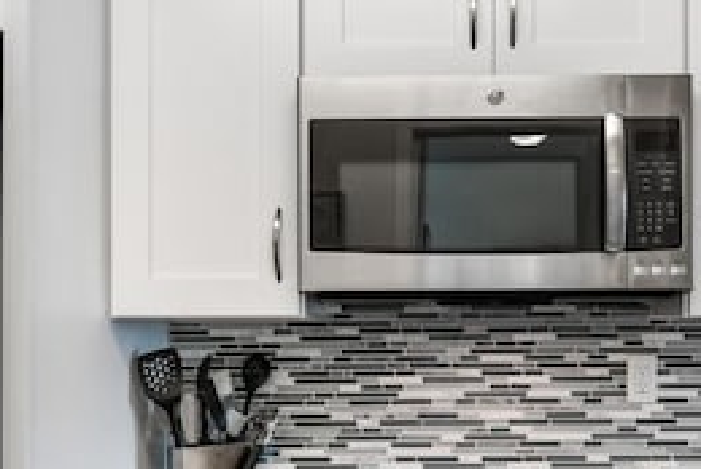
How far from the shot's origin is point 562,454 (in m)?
2.36

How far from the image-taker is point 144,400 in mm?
2294

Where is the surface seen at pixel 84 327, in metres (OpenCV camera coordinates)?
(-0.49, 0.18, 1.99)

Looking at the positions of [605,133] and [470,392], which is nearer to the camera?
[605,133]

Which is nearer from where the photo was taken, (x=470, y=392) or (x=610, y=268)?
(x=610, y=268)

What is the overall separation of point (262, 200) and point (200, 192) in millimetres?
123

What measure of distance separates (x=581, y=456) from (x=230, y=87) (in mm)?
1133

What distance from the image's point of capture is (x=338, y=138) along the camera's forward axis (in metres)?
2.04

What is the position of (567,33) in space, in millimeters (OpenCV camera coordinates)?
(433, -398, 2067)

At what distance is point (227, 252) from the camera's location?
2107 mm

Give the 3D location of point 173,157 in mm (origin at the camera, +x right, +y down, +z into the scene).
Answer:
(-344, -149, 2120)

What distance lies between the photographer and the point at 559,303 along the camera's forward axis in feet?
7.75

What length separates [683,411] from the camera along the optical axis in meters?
2.33

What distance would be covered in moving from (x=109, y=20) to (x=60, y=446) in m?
0.84

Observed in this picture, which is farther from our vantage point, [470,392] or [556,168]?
[470,392]

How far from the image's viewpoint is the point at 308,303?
7.18ft

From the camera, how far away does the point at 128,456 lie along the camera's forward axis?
7.14 ft

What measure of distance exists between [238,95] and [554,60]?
63cm

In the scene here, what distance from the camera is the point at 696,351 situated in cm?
233

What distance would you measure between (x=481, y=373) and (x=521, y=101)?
69 centimetres

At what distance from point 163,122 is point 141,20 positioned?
0.20m
